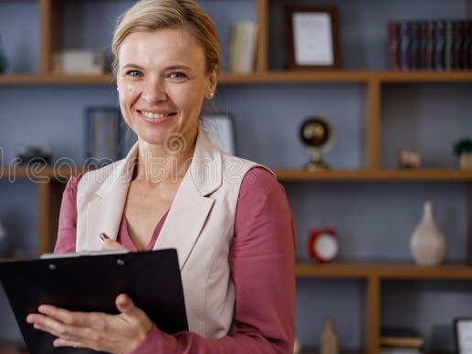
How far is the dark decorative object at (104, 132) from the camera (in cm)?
372.9
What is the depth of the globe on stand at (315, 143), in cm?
361.7
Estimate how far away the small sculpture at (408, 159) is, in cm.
352.9
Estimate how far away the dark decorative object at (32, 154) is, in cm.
372.5
